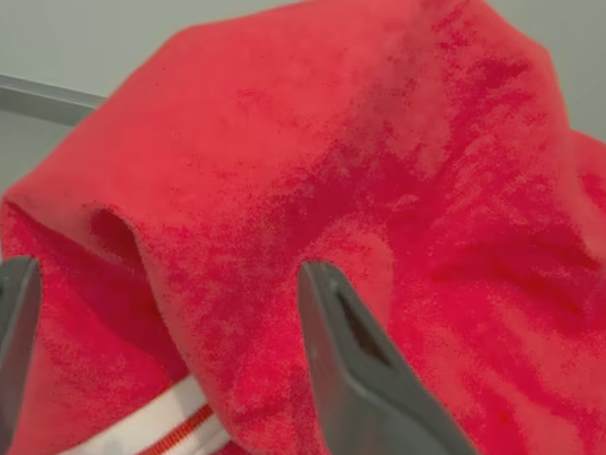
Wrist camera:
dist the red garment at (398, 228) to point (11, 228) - 8.9cm
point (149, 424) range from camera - 14.0cm
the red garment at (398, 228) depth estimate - 16.0cm
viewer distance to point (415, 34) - 14.3cm
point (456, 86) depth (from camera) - 15.8cm
